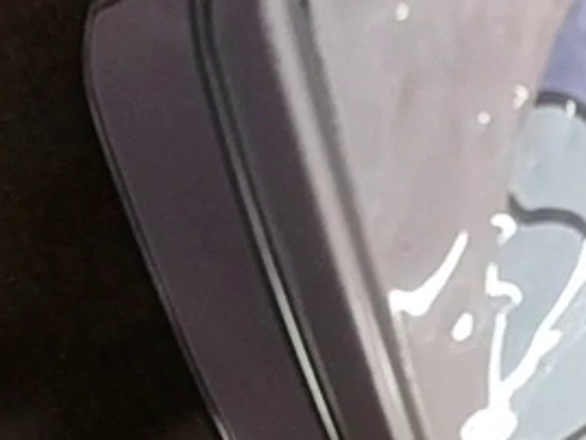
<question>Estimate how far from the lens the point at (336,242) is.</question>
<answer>Looks like 6.9cm.</answer>
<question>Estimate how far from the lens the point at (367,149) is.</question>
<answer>Looks like 6.9cm.</answer>
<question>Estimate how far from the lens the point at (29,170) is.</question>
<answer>Looks like 10.8cm.</answer>
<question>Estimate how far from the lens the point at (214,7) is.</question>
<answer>Looks like 6.7cm.</answer>
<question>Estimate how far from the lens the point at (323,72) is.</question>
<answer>Looks like 6.6cm.</answer>
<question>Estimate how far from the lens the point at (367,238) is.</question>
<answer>Looks like 7.0cm.</answer>
